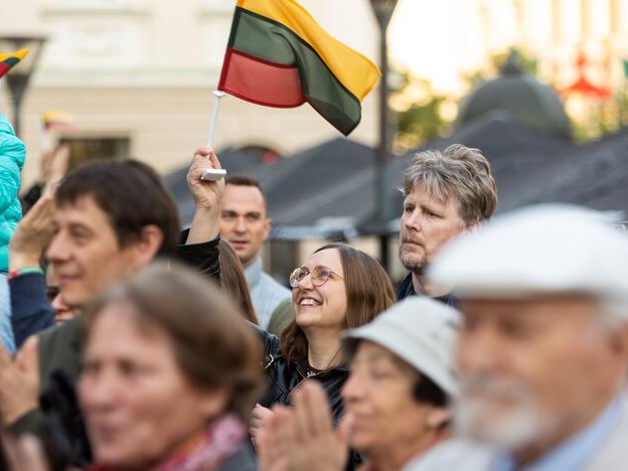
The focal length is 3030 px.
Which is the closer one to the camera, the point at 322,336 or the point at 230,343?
the point at 230,343

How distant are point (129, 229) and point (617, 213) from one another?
16828 mm

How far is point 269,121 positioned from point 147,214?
47.7 meters

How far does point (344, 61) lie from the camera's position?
13.0 m

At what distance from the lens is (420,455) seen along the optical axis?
7.17m

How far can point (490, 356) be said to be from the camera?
5.48 meters

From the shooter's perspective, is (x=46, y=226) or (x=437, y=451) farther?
(x=46, y=226)

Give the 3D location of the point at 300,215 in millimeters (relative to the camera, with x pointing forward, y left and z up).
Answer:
(31832, 143, 206)

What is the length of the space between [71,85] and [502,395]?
4864 cm

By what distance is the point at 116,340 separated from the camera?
6244 mm

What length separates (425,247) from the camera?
11.9 meters

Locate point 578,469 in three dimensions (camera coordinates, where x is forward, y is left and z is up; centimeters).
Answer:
(558, -49, -43)

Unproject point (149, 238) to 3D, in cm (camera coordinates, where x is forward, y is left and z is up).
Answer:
(769, 42, -1)

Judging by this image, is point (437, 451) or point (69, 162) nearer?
point (437, 451)

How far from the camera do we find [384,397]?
711cm

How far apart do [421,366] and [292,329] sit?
17.7ft

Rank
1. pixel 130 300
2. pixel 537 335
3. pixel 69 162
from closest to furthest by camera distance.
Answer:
pixel 537 335 < pixel 130 300 < pixel 69 162

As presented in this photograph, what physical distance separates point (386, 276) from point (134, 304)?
6111mm

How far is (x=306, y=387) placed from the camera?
7031 mm

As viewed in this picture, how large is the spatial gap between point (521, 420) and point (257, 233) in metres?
11.2

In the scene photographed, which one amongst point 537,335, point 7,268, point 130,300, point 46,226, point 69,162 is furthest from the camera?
point 69,162

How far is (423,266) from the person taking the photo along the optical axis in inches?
471

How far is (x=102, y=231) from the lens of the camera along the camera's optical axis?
7572 millimetres
